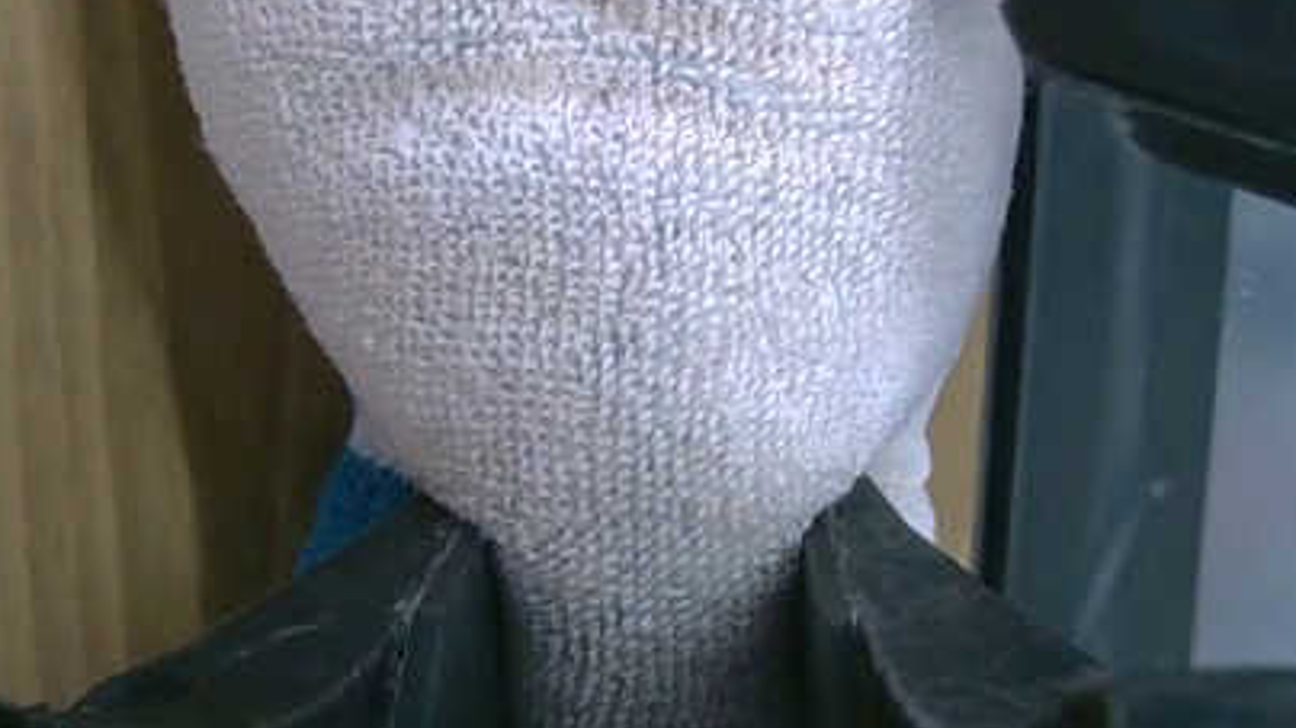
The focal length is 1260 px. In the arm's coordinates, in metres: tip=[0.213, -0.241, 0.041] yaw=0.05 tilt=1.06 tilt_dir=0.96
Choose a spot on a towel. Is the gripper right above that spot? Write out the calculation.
Towel: pixel (591, 68)
Where the gripper would land: (662, 446)
Gap right in the image: about -0.038 m
Gap up in the image: about 0.041 m
Image right, in the arm's axes = (cos(yaw), sin(yaw)) = (cos(0.05), sin(0.05)) = (0.999, 0.050)
Image up, in the arm's axes = (-sin(yaw), cos(yaw)) = (-0.050, 0.999)
Move = gap right * image right + gap up * image up = -0.038 * (0.999, 0.050) + 0.041 * (-0.050, 0.999) = (-0.040, 0.039) m
Goal = tip + move = (0.213, -0.241) + (-0.040, 0.039) = (0.173, -0.202) m
Distance to move = sqrt((-0.040)^2 + 0.039^2) = 0.056 m
Lined up (within 0.02 m)? 0.056 >= 0.02, so no
